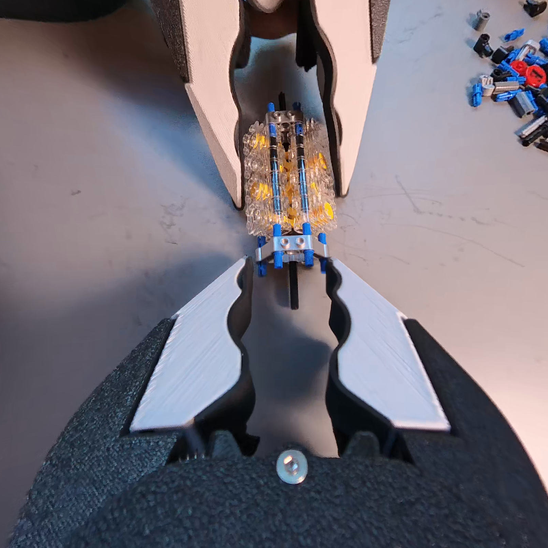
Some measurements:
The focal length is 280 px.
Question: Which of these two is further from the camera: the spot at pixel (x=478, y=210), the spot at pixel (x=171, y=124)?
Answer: The spot at pixel (x=171, y=124)

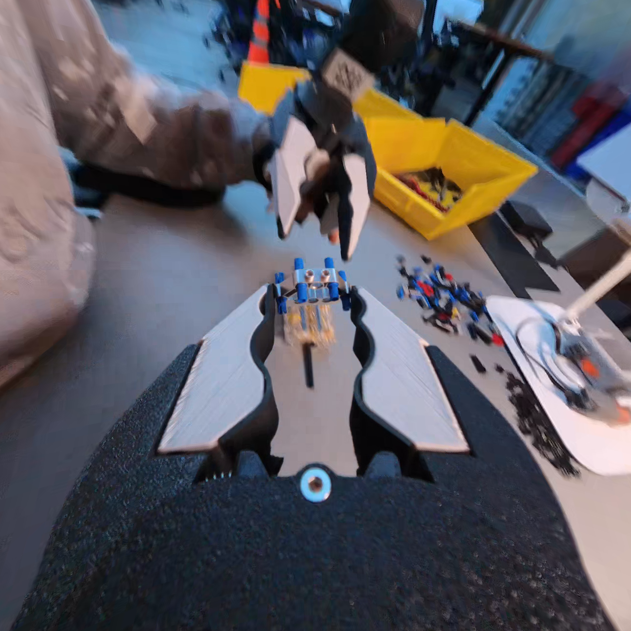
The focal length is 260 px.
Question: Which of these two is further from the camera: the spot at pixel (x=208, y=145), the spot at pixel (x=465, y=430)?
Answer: The spot at pixel (x=208, y=145)

